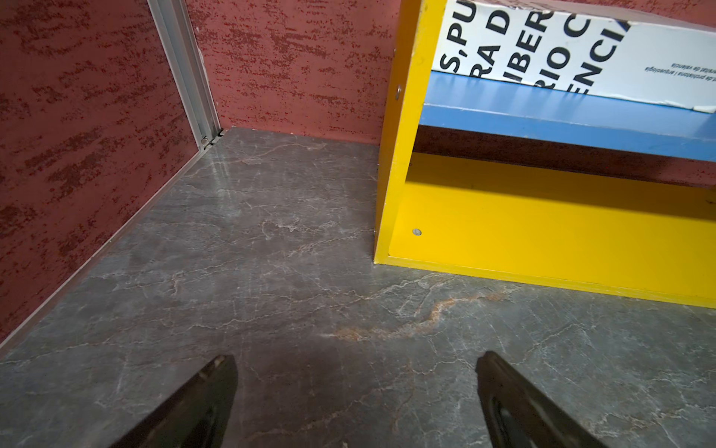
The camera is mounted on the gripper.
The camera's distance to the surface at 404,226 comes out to 27.3 cm.
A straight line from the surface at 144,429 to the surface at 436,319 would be 19.6 cm long.
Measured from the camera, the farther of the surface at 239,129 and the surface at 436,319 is the surface at 239,129.
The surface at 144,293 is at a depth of 20.8 cm.
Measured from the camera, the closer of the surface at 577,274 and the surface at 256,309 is the surface at 256,309.
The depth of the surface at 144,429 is 6.2 cm.
